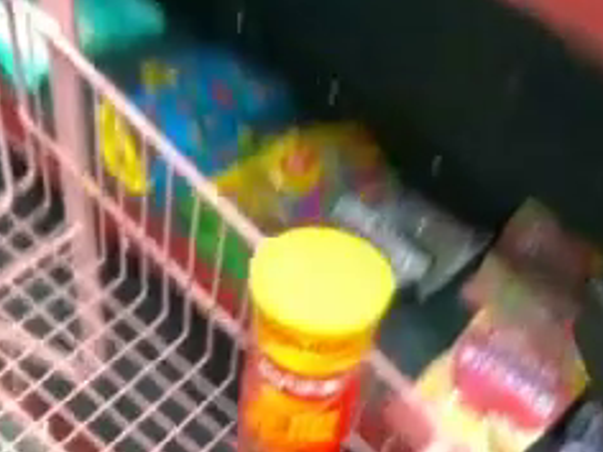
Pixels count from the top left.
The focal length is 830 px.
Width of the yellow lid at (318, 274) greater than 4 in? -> No
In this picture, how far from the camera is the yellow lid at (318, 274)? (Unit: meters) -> 0.414
